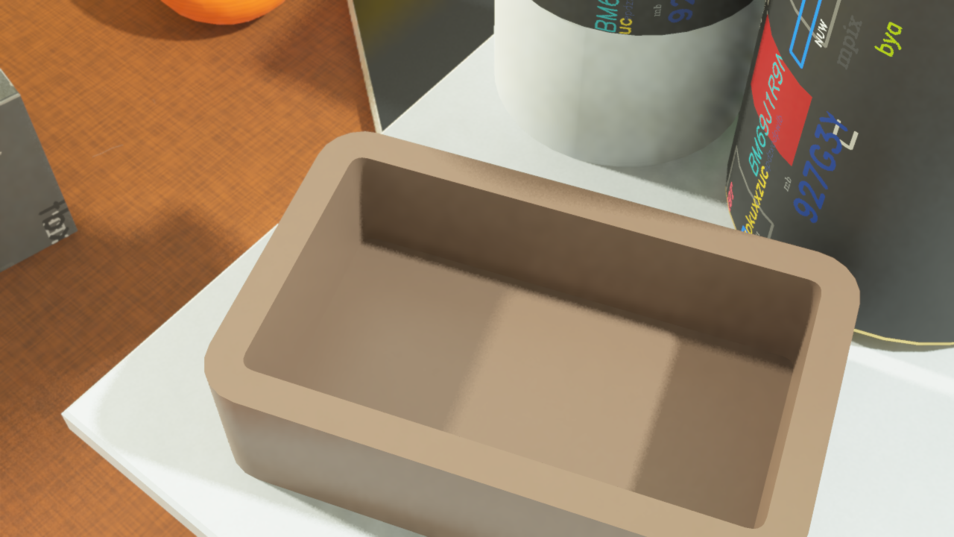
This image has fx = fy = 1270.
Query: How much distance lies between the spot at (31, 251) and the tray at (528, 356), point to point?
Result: 0.306 m
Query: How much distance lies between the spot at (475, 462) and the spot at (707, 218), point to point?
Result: 0.094 m
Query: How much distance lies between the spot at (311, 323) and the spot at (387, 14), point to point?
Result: 0.335 m
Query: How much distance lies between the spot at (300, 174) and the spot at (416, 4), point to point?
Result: 0.102 m
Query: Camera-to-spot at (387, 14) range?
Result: 0.563 m
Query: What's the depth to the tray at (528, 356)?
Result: 0.252 m
